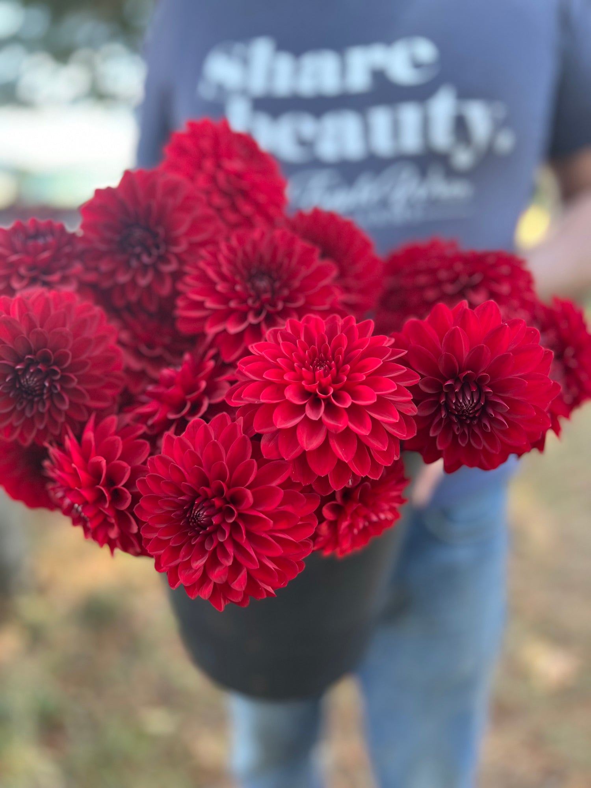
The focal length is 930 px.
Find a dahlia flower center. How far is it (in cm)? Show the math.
Pixel: (463, 398)
Edge pixels: (455, 420), (472, 372)
Span in pixels = √((472 − 455)² + (420 − 372)²) = 51 px
True span ≈ 3.3 cm
Distance from the camera = focal length × true span ÷ span in pixels = 930 × 3.3 ÷ 51 = 60.2 cm
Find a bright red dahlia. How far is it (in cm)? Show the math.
Pixel: (223, 515)
Edge pixels: (165, 435), (274, 594)
Span in pixels = √((274 − 165)² + (594 − 435)²) = 193 px
True span ≈ 11.9 cm
Distance from the camera = focal length × true span ÷ span in pixels = 930 × 11.9 ÷ 193 = 57.3 cm
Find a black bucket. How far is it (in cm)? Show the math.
Pixel: (294, 625)
Edge pixels: (199, 666), (388, 580)
Span in pixels = √((388 − 199)² + (666 − 580)²) = 208 px
True span ≈ 18.0 cm
Distance from the camera = focal length × true span ÷ span in pixels = 930 × 18.0 ÷ 208 = 80.5 cm
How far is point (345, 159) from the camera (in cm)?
114.0
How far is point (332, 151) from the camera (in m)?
1.139
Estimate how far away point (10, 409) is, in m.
0.617
